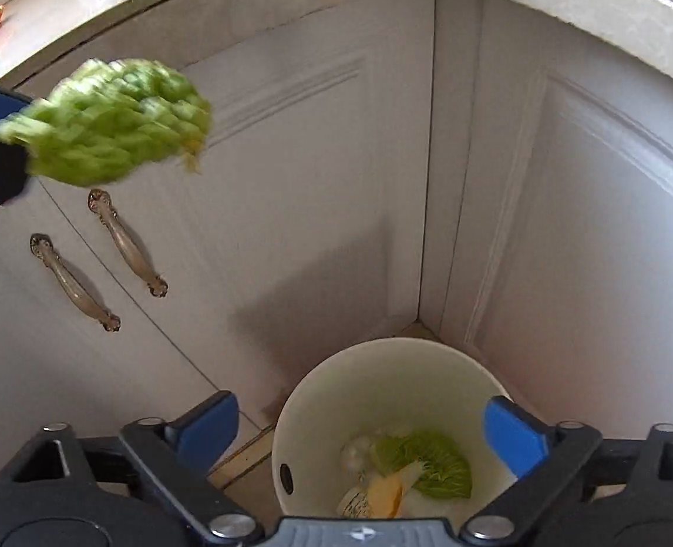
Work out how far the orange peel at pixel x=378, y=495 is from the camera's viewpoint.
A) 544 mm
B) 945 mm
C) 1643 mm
A)

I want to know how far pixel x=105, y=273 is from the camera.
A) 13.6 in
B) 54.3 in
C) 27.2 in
A)

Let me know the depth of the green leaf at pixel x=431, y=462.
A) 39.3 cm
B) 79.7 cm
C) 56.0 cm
C)

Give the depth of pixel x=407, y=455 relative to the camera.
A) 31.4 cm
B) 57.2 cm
B)

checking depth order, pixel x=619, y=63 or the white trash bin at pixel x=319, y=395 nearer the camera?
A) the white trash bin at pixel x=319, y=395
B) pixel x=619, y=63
B)

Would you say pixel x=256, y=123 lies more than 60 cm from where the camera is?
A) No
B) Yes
A)

